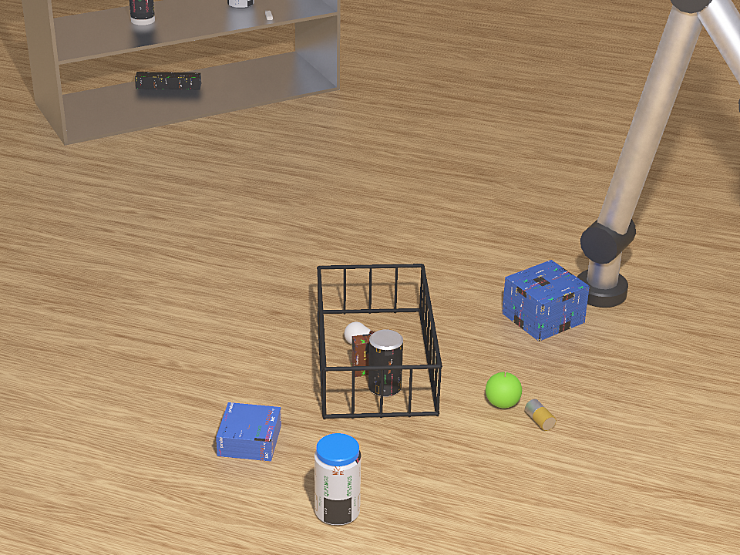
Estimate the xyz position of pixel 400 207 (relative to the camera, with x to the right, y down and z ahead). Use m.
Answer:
(0.074, -0.170, 3.282)

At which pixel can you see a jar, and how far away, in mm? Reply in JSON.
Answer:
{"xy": [337, 479], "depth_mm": 2281}

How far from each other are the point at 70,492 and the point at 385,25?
2.26 metres

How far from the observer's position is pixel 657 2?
4.45m

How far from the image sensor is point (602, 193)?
11.013 feet

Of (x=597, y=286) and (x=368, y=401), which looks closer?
(x=368, y=401)

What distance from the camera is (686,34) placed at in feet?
8.36

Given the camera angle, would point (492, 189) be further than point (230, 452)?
Yes

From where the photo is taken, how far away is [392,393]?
8.687 ft

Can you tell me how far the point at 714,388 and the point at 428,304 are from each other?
1.953ft

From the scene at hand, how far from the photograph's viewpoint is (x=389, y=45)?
161.89 inches

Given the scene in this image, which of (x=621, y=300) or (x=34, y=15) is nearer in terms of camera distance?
(x=621, y=300)

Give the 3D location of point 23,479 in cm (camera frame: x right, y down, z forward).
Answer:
(-62.7, 36.6, 243.2)

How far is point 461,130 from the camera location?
363.7 cm

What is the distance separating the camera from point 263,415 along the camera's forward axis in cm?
252.2

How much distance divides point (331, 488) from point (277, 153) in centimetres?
140.2

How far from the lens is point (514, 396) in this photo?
8.516ft

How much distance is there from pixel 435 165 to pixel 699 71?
101.6 centimetres
